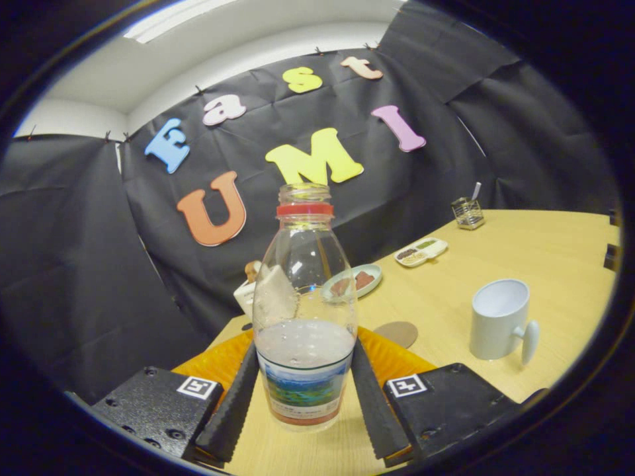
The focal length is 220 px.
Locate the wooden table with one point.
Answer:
(535, 264)

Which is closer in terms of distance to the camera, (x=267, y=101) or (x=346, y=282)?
(x=346, y=282)

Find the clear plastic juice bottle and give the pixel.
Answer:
[305,317]

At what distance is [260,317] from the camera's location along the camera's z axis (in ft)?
0.328

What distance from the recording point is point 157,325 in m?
0.645

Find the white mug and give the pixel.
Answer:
[499,319]

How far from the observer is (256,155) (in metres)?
0.865

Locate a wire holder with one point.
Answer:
[467,213]

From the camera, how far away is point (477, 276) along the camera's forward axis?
35.9 centimetres

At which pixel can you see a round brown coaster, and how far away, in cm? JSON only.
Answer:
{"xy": [397, 332], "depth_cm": 32.3}

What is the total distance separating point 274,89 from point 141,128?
34.12 inches

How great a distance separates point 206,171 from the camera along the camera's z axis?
862 millimetres

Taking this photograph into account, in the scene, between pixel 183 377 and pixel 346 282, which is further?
pixel 346 282

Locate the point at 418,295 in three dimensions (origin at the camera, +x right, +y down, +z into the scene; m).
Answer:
(0.220, 0.138, 0.417)

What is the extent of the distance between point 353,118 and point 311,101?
231 millimetres

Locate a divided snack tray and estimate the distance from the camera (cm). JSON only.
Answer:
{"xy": [421, 252], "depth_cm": 63.8}

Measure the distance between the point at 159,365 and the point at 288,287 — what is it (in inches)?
36.82

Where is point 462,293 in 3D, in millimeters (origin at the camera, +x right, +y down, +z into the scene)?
(280, 116, 336)

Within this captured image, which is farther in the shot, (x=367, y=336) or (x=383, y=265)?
(x=383, y=265)

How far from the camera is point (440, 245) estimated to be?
0.610 metres

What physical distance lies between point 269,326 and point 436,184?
3.324 ft

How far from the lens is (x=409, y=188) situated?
0.862m

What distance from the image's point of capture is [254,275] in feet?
2.048
